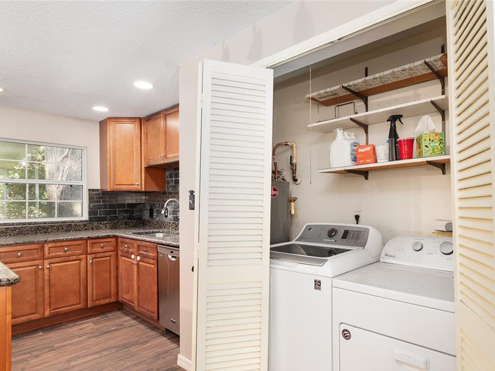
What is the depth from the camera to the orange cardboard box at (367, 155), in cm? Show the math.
Edges: (355, 154), (376, 154)
Actual size parallel to the image plane: about 12.9 cm
Apparent size = 376 - 355 = 21 px
Focal length: about 300 px
Depth = focal length * actual size / apparent size = 300 * 12.9 / 21 = 184.3 cm
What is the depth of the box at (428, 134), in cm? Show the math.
Edges: (428, 115), (428, 157)
Actual size parallel to the image plane: about 23.0 cm
Apparent size = 157 - 115 = 42 px
Depth = focal length * actual size / apparent size = 300 * 23.0 / 42 = 164.3 cm
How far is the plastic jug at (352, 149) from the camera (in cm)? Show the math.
Edges: (345, 131), (354, 164)
Actual size parallel to the image plane: about 22.6 cm
Apparent size = sqrt((354 - 345)^2 + (164 - 131)^2) = 34 px
Depth = focal length * actual size / apparent size = 300 * 22.6 / 34 = 199.4 cm
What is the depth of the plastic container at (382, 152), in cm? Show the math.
Edges: (386, 142), (386, 162)
Actual size parallel to the image plane: about 12.0 cm
Apparent size = 162 - 142 = 20 px
Depth = focal length * actual size / apparent size = 300 * 12.0 / 20 = 180.0 cm
